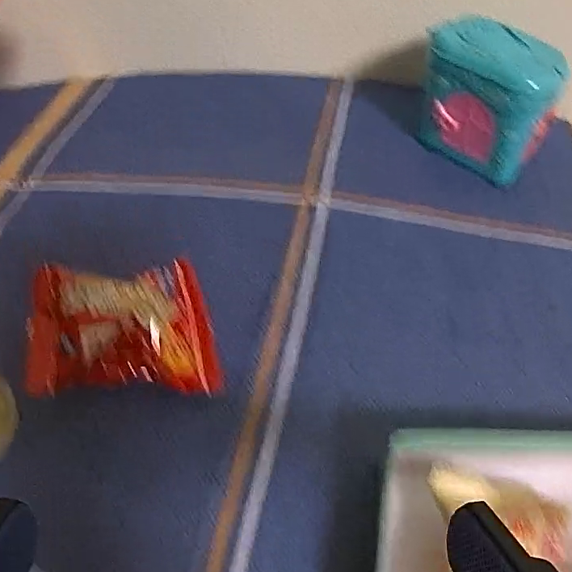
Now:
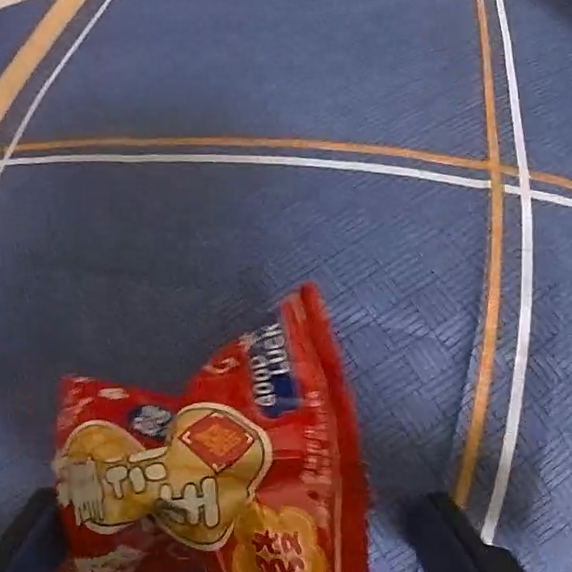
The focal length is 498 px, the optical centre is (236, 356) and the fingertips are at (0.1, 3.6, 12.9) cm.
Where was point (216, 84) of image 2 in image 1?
[159, 148]
